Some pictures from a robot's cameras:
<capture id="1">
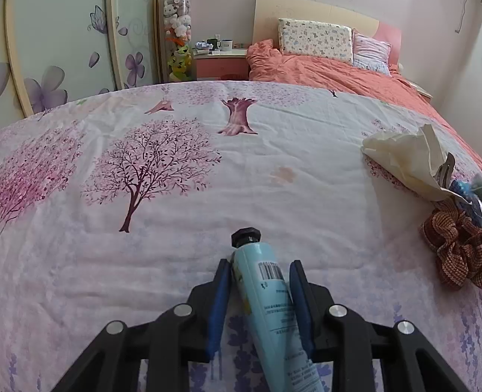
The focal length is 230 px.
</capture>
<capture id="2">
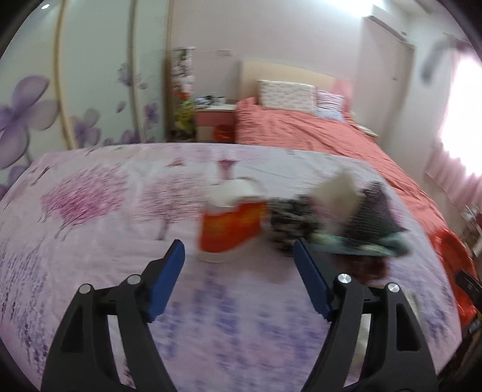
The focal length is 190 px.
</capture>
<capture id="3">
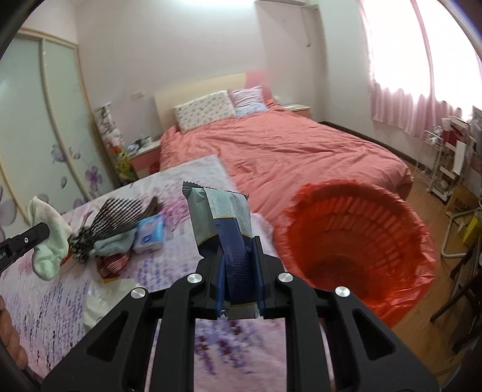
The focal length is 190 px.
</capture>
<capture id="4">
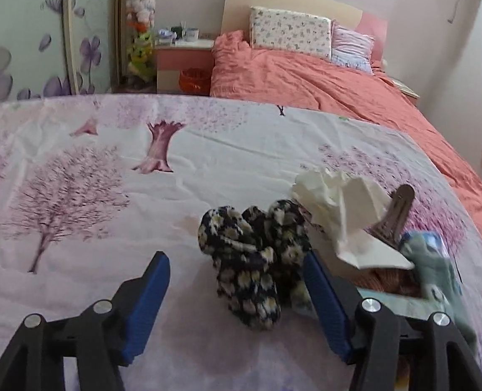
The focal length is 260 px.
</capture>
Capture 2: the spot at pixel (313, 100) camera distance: 178 centimeters
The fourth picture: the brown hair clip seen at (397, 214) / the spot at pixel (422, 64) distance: 291 centimeters
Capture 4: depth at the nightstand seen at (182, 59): 160 centimeters
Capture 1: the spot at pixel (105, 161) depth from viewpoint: 19 centimeters
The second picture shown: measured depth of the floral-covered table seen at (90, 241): 19 centimeters
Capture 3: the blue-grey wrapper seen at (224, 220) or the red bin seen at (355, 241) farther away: The red bin
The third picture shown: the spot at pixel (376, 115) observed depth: 174 centimeters
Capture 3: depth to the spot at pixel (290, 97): 239 centimeters
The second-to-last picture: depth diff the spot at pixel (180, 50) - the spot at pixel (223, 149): 34 centimeters
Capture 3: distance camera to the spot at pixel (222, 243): 10 centimeters
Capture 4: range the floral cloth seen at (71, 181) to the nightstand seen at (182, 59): 171 centimeters
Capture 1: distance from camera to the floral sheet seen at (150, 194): 16 centimeters
